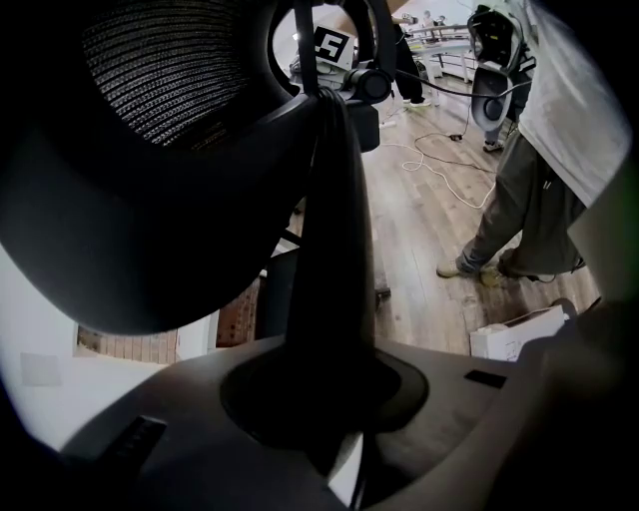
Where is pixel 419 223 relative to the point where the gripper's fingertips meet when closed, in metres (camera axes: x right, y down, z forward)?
(0.722, -0.298, 0.878)

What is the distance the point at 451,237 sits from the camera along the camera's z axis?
827 millimetres

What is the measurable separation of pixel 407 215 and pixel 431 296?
0.634 meters

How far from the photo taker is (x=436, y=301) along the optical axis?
2.500 ft

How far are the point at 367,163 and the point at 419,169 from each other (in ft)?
1.932

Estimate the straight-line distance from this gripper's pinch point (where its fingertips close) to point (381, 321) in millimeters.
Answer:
959

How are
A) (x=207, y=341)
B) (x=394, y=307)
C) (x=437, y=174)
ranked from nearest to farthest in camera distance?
1. (x=207, y=341)
2. (x=394, y=307)
3. (x=437, y=174)

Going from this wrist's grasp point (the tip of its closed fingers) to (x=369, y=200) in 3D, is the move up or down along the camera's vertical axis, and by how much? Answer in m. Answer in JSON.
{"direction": "up", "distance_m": 0.571}

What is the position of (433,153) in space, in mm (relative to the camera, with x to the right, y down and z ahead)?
(1093, -1003, 1090)

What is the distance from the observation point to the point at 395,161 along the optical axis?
4.271ft

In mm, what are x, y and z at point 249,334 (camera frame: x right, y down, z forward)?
(-694, 760, 1268)

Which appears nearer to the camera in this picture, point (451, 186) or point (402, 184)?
point (451, 186)

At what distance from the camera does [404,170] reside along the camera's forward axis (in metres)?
1.207

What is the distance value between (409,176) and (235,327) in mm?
2125

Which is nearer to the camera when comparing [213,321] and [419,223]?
[213,321]

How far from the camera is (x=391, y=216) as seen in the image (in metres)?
1.133

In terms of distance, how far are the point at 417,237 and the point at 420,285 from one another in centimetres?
35.2

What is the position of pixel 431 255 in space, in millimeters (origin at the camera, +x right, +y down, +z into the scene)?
(735, -6, 871)

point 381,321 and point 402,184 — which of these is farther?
point 402,184

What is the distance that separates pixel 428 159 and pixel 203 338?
2.084 metres

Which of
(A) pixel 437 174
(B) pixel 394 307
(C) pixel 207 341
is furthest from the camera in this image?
(A) pixel 437 174

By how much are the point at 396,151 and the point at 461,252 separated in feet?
4.142

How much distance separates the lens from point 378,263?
1.056 metres

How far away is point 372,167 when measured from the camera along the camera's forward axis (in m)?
1.438

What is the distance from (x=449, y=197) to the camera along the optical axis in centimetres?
90.7

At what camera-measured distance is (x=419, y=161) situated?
3.774 ft

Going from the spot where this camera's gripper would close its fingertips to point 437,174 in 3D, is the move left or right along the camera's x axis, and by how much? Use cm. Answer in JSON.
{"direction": "right", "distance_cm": 99.6}
